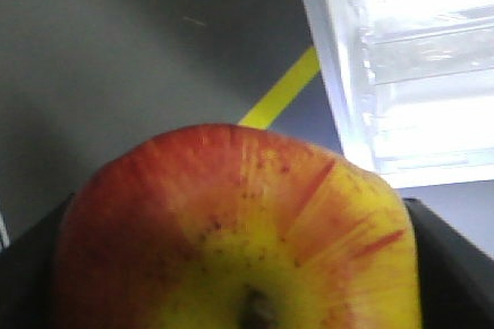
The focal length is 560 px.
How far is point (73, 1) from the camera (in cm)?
154.9
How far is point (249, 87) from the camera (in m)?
1.280
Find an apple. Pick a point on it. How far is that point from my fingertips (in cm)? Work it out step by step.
Where the fingertips would meet: pixel (246, 236), depth ≈ 12.0 cm
Apple: pixel (238, 239), depth ≈ 8.5 cm
Ahead = object depth - fingertip depth = 8.5 - 12.0 = -3.5 cm
Right of the fingertips ≈ -0.1 cm
Down from the fingertips ≈ -0.8 cm
Straight-line distance = sqrt(ahead^2 + right^2 + down^2) = sqrt((-3.5)^2 + (-0.1)^2 + (-0.8)^2) = 3.6 cm
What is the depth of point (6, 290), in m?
0.078
